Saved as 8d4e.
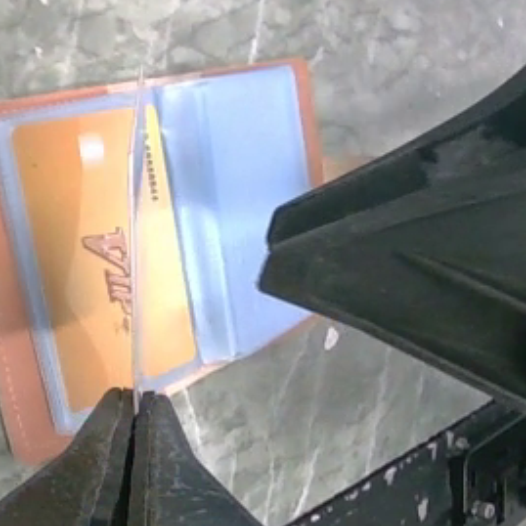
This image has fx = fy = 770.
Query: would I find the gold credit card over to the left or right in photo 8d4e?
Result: left
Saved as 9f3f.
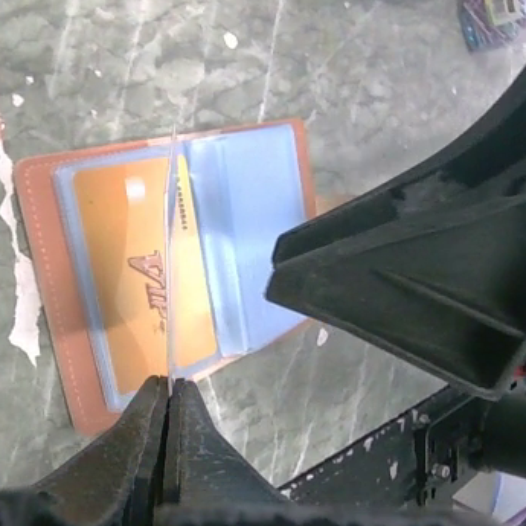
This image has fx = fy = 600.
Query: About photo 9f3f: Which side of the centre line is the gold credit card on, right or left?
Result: left
